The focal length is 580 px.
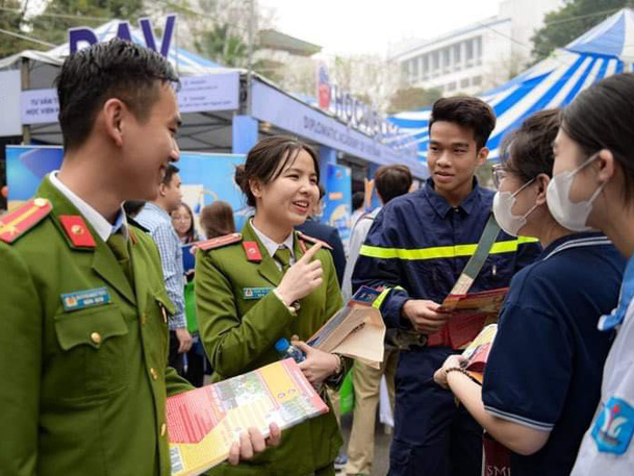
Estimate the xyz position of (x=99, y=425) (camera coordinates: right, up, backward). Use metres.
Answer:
(-0.47, -0.40, -1.23)

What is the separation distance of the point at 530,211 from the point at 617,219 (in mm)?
478

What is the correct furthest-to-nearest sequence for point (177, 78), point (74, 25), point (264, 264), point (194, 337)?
1. point (74, 25)
2. point (194, 337)
3. point (264, 264)
4. point (177, 78)

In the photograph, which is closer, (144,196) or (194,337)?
(144,196)

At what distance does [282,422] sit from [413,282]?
113cm

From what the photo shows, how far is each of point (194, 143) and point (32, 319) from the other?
13.1 m

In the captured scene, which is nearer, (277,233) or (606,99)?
(606,99)

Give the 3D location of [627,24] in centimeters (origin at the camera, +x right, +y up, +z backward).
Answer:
(478, 329, -903)

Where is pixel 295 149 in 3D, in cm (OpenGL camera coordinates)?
(-9, 35, -230)

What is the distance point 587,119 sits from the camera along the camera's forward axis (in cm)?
128

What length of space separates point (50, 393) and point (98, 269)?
277 mm

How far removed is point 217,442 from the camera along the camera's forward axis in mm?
1499

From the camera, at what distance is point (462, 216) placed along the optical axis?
2572 mm

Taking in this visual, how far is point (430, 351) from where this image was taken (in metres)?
2.42

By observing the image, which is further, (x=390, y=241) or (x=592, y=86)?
(x=390, y=241)

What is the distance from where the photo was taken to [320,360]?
1.97m

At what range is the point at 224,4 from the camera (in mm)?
28855

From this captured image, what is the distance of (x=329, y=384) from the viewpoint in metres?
2.11

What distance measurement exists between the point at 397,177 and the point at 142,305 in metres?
3.43

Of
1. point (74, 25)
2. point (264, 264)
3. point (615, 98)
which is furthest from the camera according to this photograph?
point (74, 25)

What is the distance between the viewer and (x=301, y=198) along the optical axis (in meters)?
2.26

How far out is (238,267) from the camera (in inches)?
83.7

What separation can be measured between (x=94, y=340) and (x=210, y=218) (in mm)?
3692
